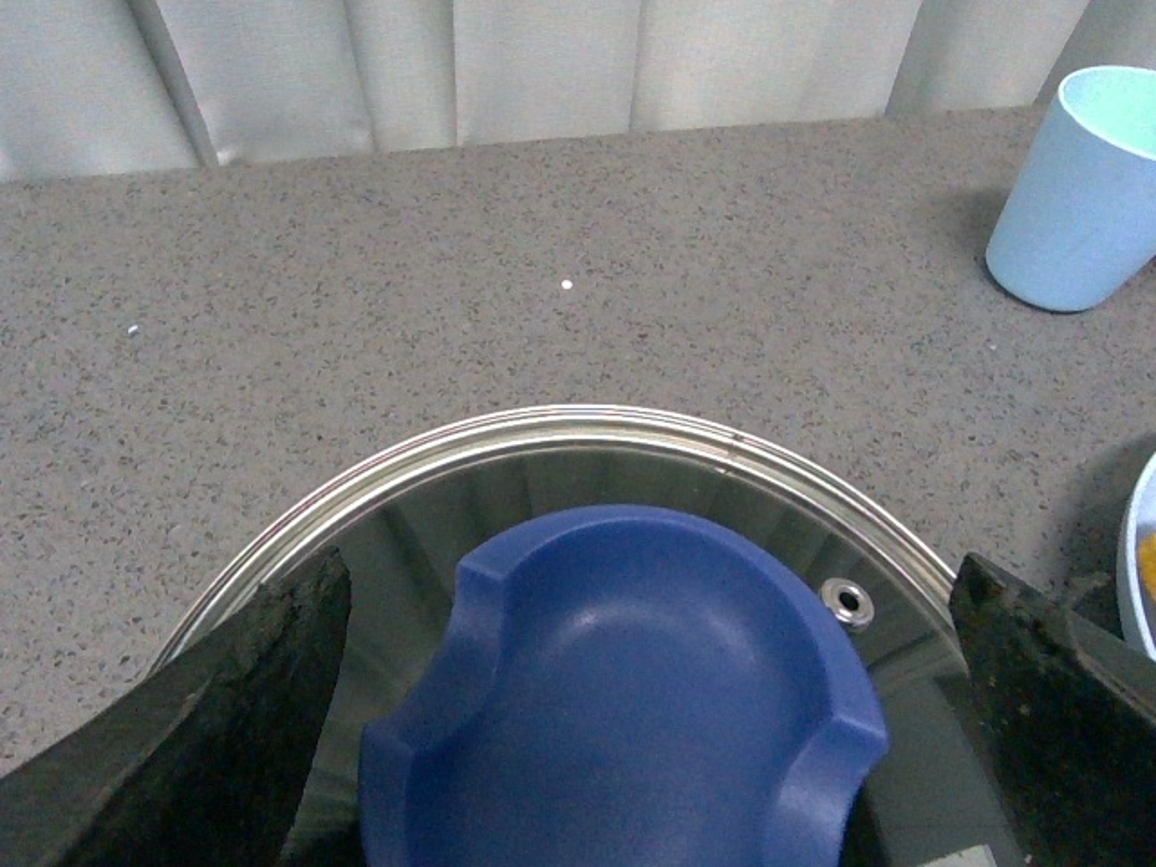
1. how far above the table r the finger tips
approximately 12.6 centimetres
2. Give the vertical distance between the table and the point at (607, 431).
approximately 9.3 centimetres
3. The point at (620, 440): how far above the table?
approximately 9.2 centimetres
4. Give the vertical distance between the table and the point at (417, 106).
approximately 2.0 centimetres
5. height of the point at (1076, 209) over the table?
approximately 5.1 centimetres
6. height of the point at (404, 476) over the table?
approximately 8.9 centimetres
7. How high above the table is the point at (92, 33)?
approximately 6.6 centimetres
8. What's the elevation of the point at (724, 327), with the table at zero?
approximately 0.0 centimetres
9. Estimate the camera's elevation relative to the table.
approximately 21.7 centimetres
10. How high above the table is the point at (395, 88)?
approximately 3.0 centimetres
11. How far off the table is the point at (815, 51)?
approximately 4.1 centimetres
